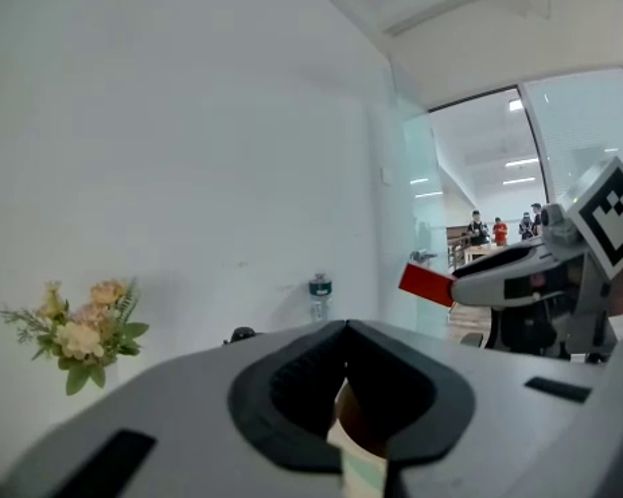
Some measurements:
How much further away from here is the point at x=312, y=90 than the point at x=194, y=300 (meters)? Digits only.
0.201
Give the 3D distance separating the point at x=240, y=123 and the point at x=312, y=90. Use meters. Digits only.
0.361
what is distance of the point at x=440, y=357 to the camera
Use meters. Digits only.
0.069
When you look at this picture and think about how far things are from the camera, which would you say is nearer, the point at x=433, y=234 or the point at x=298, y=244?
point at x=298, y=244
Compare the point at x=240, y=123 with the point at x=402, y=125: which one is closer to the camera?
point at x=240, y=123
